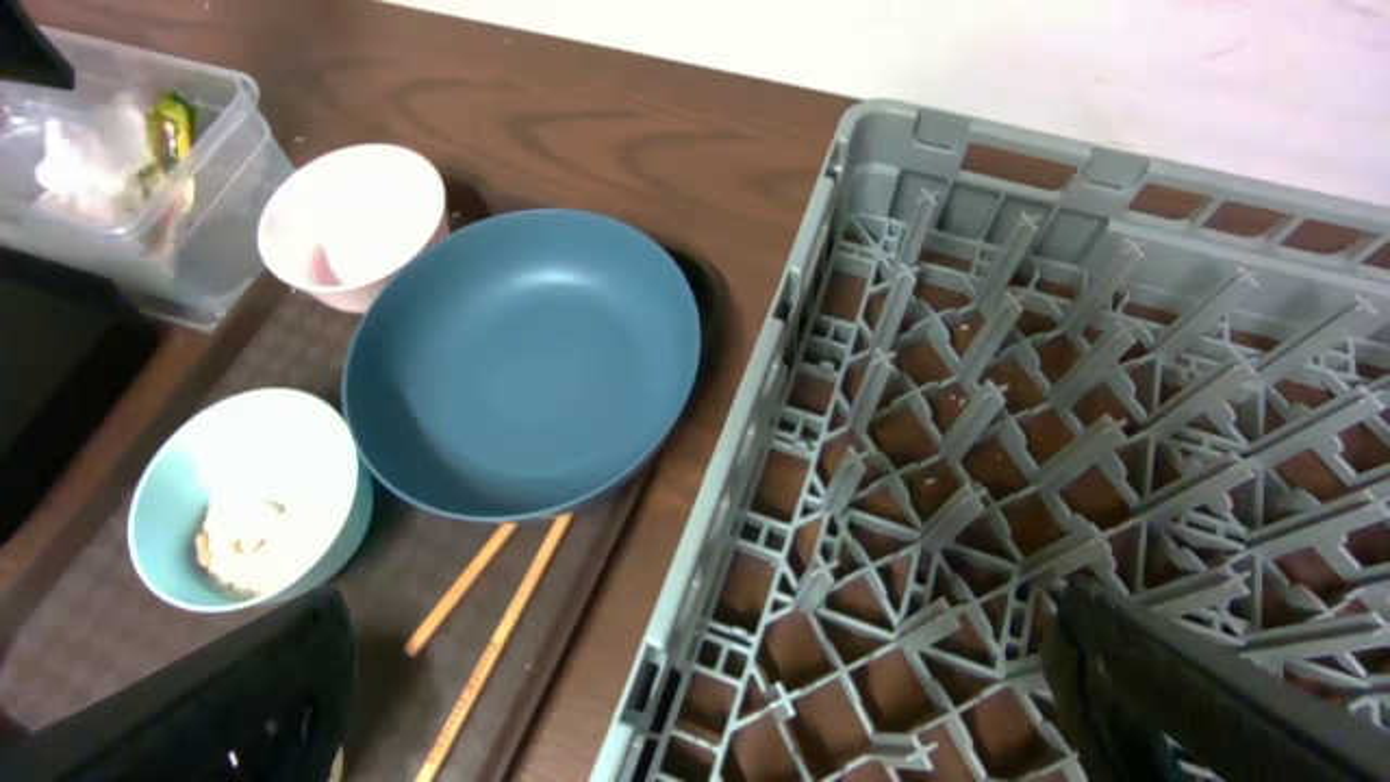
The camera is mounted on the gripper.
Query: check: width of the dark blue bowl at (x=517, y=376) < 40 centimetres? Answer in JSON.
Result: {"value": true}
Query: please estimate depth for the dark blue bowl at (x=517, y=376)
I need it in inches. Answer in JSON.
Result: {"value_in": 17.2}
